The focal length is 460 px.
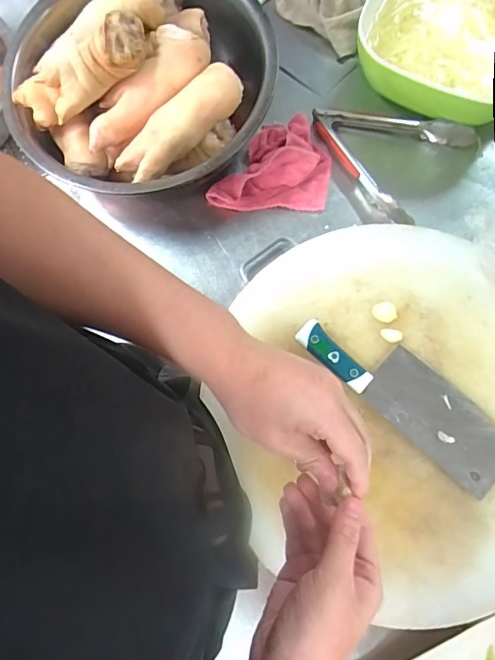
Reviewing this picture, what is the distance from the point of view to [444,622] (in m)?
0.498

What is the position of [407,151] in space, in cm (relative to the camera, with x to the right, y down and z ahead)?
(23.7, -26.3, 68.0)

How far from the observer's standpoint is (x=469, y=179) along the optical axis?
0.657m

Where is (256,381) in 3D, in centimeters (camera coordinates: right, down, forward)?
(0.7, 3.7, 33.1)

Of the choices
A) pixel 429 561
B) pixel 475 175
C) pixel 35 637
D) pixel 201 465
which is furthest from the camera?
pixel 475 175

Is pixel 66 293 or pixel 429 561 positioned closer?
pixel 66 293

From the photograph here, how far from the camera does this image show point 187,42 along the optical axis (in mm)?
577

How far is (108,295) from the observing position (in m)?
0.311

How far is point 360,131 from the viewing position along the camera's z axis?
675mm

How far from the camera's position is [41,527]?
0.289 metres

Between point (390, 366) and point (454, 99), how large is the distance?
37.7 cm

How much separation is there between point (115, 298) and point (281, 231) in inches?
14.81

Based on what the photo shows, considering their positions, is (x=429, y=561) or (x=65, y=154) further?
(x=65, y=154)

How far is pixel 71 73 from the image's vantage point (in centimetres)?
54.8

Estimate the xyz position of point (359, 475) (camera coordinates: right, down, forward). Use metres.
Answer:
(0.081, 0.105, 0.332)

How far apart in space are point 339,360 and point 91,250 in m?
0.326

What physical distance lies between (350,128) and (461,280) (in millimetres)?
279

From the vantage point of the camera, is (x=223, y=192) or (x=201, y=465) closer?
(x=201, y=465)

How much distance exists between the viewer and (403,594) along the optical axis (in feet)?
1.652

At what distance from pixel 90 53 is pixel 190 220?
9.09 inches

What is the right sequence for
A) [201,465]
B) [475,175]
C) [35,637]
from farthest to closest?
[475,175] → [201,465] → [35,637]

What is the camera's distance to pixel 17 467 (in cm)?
27.9

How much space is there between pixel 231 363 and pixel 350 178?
0.434 m
